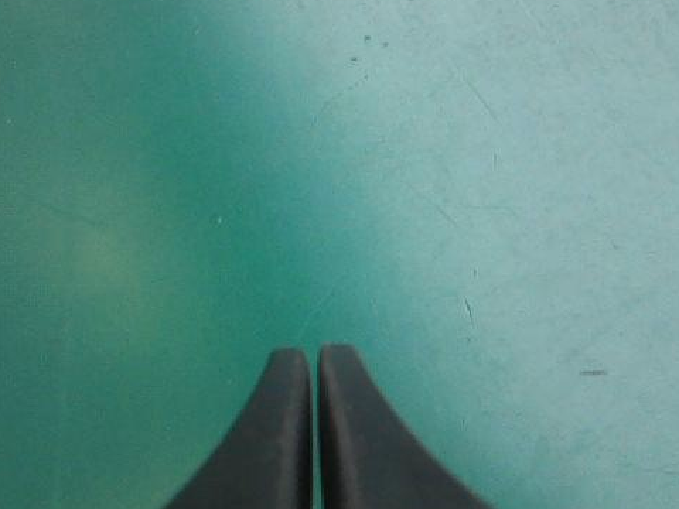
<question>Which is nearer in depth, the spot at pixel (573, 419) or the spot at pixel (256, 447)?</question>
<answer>The spot at pixel (256, 447)</answer>
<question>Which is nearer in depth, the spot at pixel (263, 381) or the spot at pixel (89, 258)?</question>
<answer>The spot at pixel (263, 381)</answer>
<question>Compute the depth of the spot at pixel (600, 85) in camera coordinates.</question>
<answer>30.5 cm</answer>
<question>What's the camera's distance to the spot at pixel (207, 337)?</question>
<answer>30.1 cm</answer>
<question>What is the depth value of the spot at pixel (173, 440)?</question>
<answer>28.9 cm</answer>
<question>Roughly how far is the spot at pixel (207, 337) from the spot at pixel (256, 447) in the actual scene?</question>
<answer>22.0 cm</answer>
